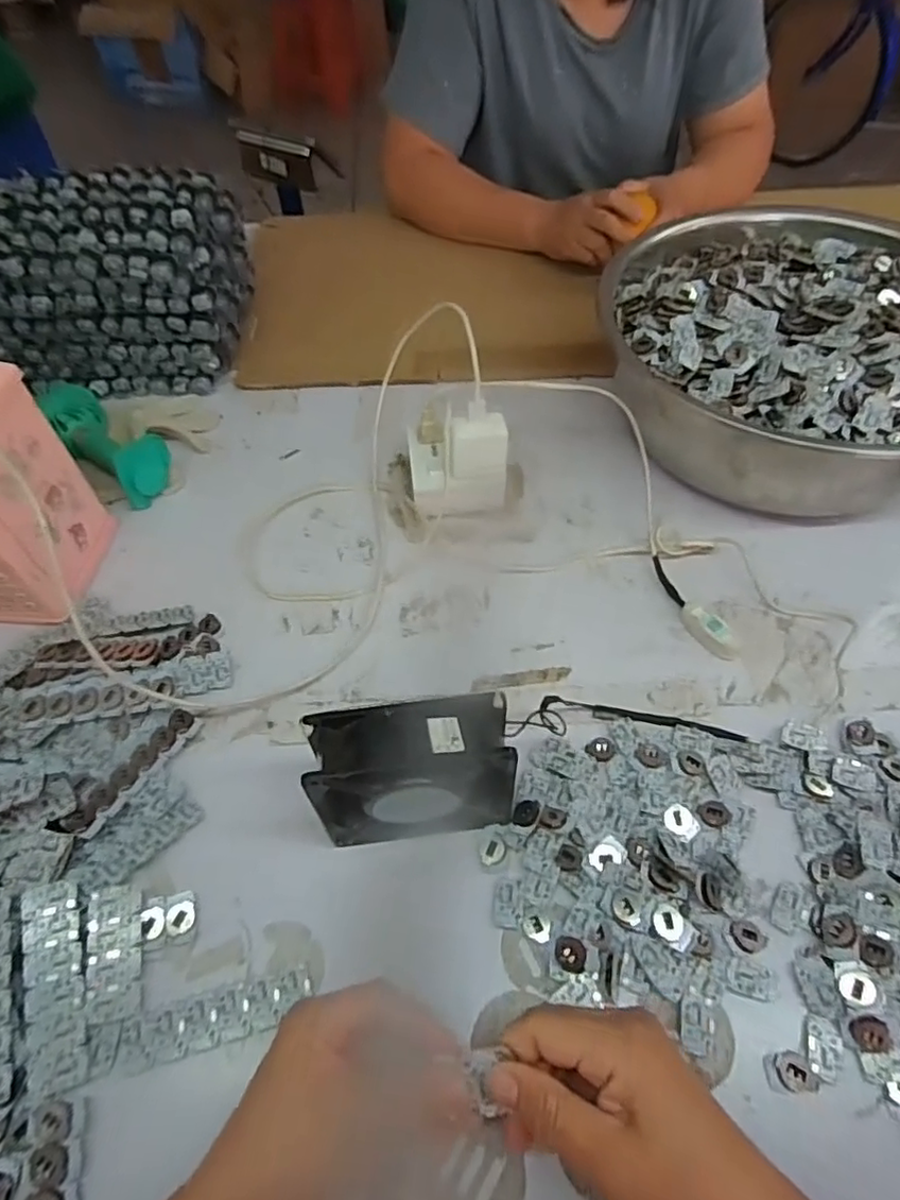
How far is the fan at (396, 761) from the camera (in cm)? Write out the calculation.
Endpoints: (301, 786), (517, 757)
True size ≈ 13.7 cm
Size in the image = √((517 − 301)² + (786 − 757)²) = 218 px
Focal length ≈ 650 px
Depth = focal length × true size / size in the image = 650 × 13.7 / 218 = 40.8 cm
